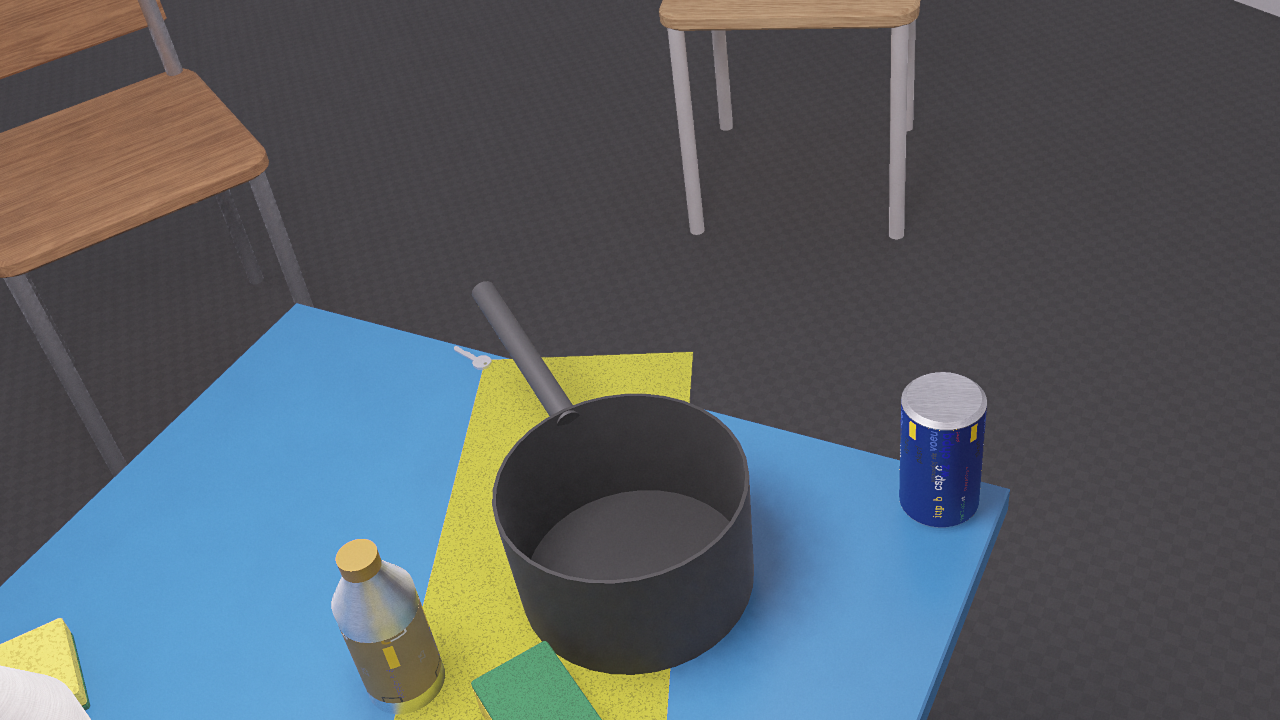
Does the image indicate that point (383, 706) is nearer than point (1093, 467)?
Yes

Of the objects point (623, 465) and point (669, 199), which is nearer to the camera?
point (623, 465)

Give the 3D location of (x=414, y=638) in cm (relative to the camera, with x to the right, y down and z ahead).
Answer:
(-16.7, 20.7, 95.3)

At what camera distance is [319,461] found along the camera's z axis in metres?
1.219

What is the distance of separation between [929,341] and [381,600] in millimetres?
1437

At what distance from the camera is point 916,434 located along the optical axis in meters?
1.009

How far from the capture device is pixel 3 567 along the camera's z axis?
202.9cm

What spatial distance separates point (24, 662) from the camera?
1042mm

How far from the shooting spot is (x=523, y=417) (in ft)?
4.041

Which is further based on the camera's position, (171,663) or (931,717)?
(931,717)

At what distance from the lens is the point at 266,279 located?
2542mm

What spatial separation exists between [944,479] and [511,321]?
392mm

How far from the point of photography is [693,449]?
1080mm

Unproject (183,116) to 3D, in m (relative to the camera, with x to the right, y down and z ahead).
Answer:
(-0.752, -0.401, 2.117)

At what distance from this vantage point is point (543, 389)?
1.079 m

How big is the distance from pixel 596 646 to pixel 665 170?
1803mm

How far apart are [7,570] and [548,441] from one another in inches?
53.27
